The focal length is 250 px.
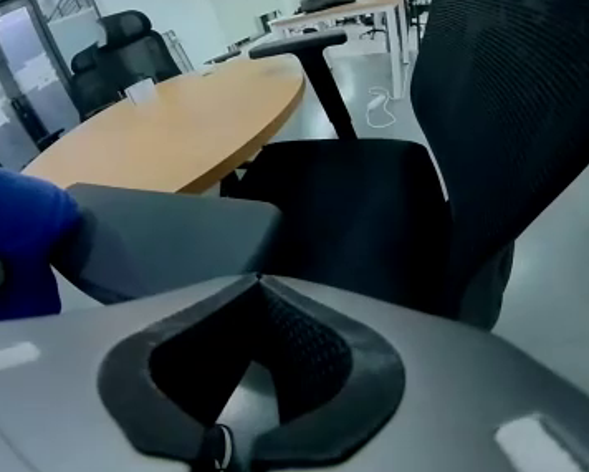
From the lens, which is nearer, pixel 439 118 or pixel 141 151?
pixel 439 118

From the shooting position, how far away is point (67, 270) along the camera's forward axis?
13.2 centimetres

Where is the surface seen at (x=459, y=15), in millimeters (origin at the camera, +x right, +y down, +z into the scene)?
(231, -259, 214)

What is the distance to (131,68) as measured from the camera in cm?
88.5

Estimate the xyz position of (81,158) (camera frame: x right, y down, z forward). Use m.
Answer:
(-0.528, -0.157, 0.472)

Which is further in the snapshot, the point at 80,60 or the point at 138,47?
the point at 80,60

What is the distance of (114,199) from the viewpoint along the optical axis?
16.8 cm

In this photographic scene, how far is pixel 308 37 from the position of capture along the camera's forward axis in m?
0.446

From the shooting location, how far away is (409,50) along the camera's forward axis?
2357 mm

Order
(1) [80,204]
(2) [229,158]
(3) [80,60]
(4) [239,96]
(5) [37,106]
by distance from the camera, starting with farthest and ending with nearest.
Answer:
(5) [37,106], (3) [80,60], (4) [239,96], (2) [229,158], (1) [80,204]

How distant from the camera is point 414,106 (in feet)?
1.480

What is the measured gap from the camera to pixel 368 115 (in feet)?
5.428

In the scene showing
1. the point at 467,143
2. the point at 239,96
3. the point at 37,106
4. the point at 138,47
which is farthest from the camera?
the point at 37,106

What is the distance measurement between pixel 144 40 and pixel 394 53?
1.667 metres

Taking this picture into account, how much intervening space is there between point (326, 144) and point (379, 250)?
1.073 ft

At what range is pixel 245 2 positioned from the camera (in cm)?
426.5

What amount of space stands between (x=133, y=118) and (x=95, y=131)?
0.180 m

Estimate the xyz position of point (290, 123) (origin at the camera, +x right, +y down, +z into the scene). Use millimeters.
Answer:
(-19, -894, 1869)

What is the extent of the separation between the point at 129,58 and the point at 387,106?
1759mm

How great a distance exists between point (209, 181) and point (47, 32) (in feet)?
14.244

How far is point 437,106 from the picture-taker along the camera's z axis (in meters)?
0.333

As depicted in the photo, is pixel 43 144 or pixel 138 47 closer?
pixel 138 47

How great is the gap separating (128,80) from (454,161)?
4.349ft
